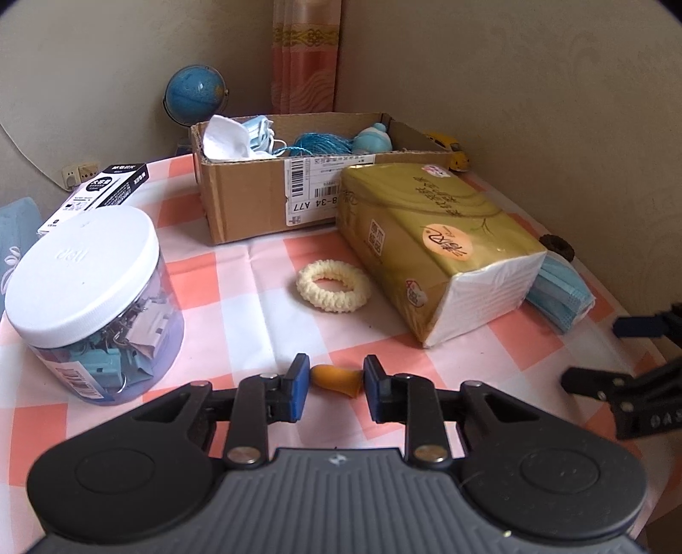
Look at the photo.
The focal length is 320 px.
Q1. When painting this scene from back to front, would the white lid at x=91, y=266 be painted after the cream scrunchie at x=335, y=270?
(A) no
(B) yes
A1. B

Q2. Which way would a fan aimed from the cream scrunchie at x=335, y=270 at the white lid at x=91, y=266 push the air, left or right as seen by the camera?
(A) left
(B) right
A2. A

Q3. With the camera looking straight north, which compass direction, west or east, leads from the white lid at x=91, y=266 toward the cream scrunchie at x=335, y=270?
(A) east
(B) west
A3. A

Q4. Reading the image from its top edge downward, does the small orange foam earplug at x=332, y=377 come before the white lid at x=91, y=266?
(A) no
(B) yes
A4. A

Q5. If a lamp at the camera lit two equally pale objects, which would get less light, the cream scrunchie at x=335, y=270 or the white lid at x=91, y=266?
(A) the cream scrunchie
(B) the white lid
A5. A

